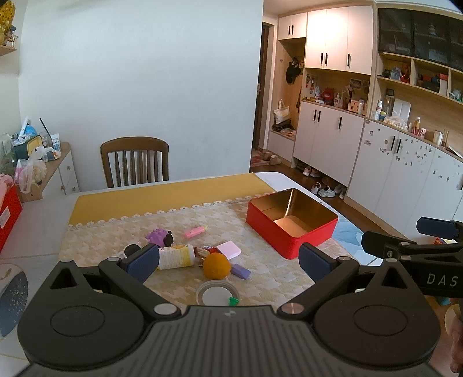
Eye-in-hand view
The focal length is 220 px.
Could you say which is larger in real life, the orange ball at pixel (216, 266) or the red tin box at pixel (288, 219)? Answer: red tin box
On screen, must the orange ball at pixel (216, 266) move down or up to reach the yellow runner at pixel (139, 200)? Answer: up
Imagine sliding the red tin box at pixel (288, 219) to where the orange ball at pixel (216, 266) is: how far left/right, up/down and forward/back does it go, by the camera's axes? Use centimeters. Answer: 20.2 to the left, 5.7 down and 24.7 back
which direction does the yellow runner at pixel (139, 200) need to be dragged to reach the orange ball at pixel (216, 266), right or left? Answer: right
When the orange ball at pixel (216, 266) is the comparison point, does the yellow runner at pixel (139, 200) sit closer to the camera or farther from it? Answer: farther
